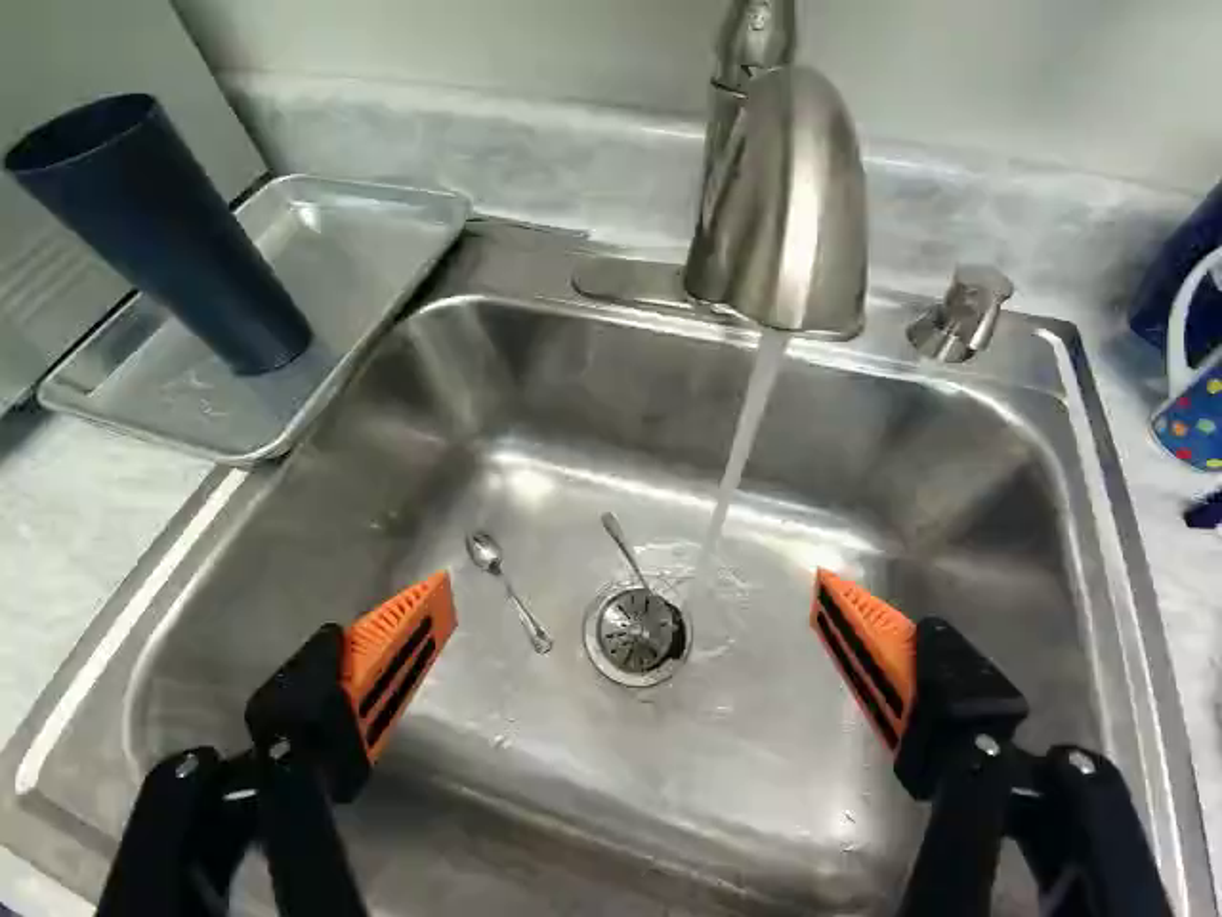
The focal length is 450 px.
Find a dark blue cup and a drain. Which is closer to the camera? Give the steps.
Dark blue cup: at (170, 237), depth ≈ 26.7 cm
Drain: at (638, 631), depth ≈ 47.4 cm
Comparison: 26.7 < 47.4
Closer to the camera: dark blue cup
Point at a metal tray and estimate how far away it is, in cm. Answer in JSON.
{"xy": [363, 230], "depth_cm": 45.5}
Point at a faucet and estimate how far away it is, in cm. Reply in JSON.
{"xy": [791, 211], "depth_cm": 14.7}
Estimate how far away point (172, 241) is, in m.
0.269
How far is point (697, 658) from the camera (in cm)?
45.8
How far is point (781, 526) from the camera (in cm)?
50.3
